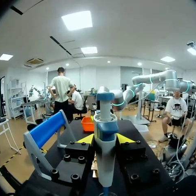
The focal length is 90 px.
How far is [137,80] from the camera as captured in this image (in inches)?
33.64

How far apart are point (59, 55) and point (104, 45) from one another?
2.008 metres

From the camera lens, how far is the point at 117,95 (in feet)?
2.094

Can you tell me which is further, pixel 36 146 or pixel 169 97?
pixel 169 97

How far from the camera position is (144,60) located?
377.3 cm

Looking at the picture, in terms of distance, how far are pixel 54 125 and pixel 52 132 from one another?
0.133 ft

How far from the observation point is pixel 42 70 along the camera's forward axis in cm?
461.2

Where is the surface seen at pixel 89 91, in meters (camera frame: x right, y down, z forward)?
(-0.448, -0.344, 4.412)

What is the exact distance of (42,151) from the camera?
48.03 inches

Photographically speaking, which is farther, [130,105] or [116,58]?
[130,105]

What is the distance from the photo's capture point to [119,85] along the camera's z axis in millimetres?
5600

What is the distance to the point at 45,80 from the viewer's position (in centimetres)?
565.8

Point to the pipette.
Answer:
[105, 161]

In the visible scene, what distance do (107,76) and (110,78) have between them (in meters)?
0.246

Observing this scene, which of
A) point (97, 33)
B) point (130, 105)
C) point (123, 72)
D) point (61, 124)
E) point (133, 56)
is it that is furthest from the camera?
point (123, 72)

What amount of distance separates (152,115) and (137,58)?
2.906m

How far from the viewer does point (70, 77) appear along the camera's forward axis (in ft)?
18.285

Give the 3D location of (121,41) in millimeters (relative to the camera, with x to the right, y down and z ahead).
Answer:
(714, -1851, 2283)
